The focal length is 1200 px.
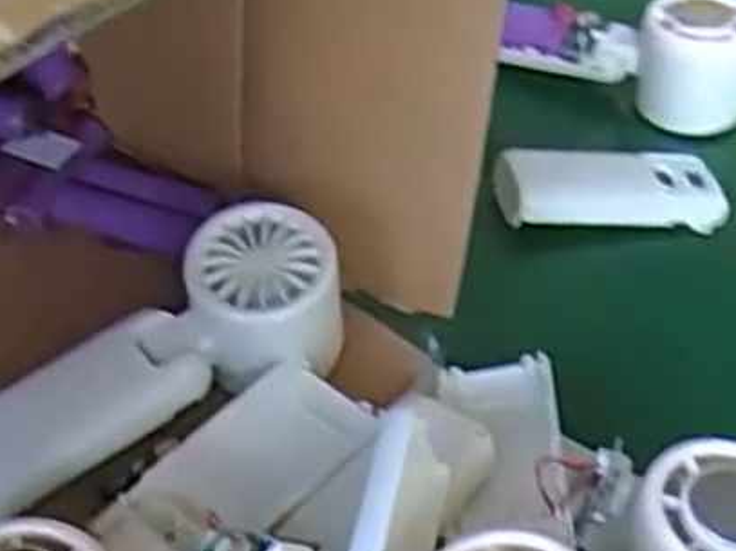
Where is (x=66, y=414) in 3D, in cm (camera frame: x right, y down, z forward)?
(-10.5, 4.8, 41.2)

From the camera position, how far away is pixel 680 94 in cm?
60.0

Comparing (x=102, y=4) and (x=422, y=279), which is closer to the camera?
(x=102, y=4)

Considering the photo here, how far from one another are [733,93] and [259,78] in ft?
0.873

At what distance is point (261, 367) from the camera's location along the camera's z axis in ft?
1.394

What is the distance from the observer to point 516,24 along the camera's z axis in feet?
2.068

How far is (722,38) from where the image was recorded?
23.17 inches

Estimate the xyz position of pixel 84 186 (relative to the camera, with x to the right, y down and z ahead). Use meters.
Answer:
(-0.123, -0.038, 0.511)

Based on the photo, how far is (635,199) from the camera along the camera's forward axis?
0.558 meters

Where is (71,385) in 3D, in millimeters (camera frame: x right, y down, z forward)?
(-104, 39, 416)

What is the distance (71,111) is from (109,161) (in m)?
0.036

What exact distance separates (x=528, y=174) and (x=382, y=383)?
140 millimetres

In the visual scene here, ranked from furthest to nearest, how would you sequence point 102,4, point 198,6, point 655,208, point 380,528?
1. point 655,208
2. point 198,6
3. point 380,528
4. point 102,4

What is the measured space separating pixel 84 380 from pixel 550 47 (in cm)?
32.6

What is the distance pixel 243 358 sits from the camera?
429 mm

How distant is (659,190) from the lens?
22.24 inches

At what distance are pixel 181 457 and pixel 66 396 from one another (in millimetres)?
49

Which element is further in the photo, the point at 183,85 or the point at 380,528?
the point at 183,85

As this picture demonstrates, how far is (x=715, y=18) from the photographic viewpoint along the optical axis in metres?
0.604

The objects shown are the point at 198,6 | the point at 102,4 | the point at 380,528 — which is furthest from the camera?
the point at 198,6

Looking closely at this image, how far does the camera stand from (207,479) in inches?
15.63

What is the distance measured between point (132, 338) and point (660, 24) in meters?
0.324

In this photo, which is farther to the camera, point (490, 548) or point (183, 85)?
point (183, 85)
